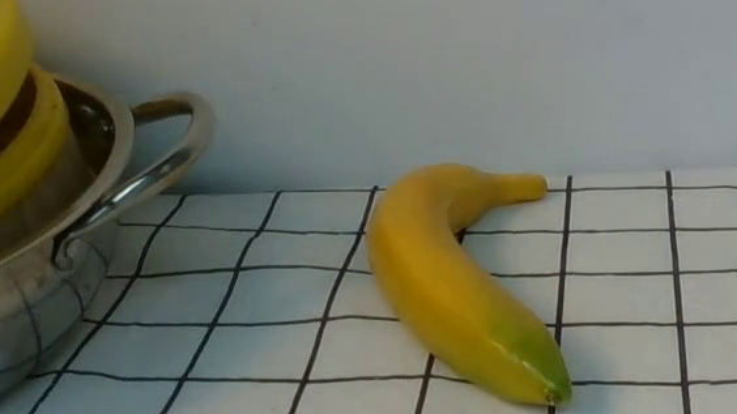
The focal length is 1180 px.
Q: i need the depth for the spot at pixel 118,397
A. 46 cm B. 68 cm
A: A. 46 cm
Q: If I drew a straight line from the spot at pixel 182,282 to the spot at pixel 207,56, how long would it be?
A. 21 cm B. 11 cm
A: B. 11 cm
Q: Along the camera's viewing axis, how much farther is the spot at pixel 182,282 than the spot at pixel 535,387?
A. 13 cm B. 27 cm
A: A. 13 cm
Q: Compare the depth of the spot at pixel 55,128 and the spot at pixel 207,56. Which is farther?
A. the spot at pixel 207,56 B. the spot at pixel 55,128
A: A. the spot at pixel 207,56
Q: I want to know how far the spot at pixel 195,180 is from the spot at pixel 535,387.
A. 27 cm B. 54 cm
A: A. 27 cm
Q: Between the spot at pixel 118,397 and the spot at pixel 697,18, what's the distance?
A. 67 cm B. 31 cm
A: B. 31 cm
